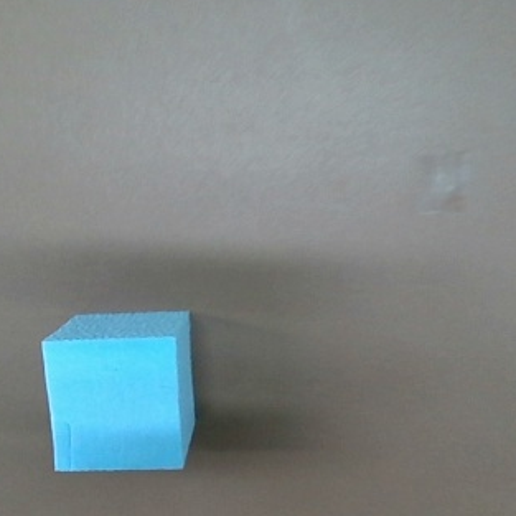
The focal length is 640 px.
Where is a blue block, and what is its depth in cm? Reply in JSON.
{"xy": [117, 366], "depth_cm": 28.3}
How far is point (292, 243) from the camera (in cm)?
32.5
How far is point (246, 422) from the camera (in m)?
0.348
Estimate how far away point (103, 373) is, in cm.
28.4
